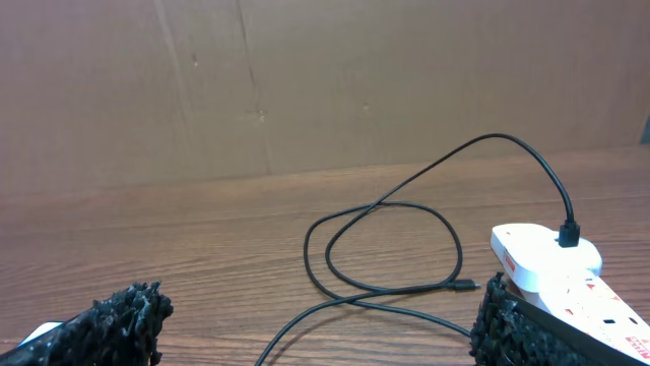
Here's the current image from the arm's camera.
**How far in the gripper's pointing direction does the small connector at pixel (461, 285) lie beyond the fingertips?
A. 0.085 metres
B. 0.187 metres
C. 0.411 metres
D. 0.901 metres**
B

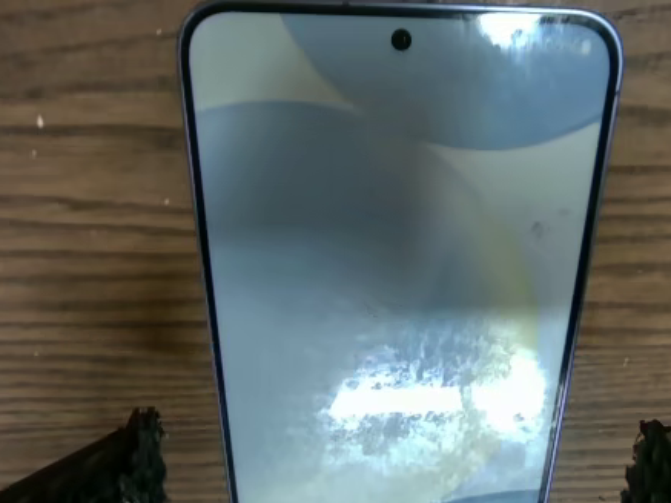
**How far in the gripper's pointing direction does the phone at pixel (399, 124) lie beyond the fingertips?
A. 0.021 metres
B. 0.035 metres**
A

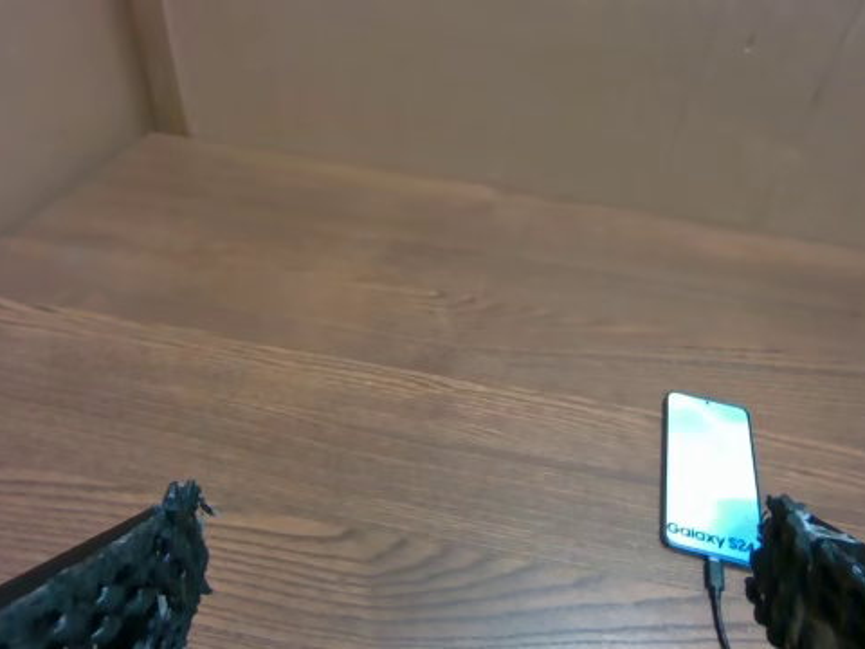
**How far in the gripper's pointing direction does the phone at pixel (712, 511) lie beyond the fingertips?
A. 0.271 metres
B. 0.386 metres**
A

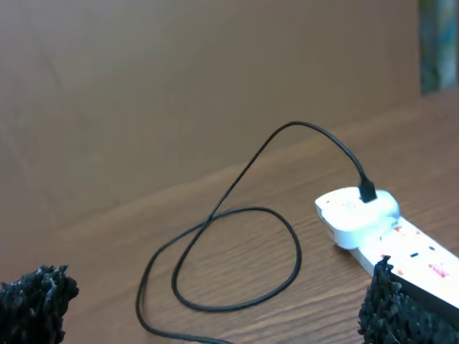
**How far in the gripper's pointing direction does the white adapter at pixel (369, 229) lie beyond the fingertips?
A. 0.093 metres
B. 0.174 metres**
B

